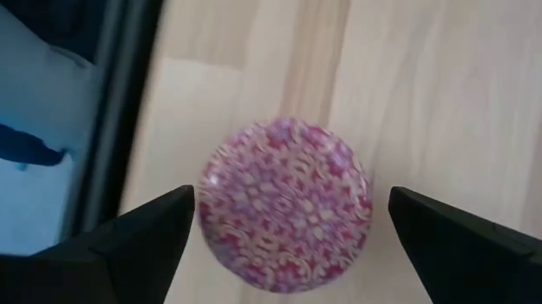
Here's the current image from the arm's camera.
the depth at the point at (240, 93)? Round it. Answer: 13 cm
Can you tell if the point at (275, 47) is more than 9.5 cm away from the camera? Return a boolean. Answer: true
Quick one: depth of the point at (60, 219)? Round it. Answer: 14 cm
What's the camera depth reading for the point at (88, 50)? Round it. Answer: 14 cm
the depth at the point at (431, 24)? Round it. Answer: 13 cm
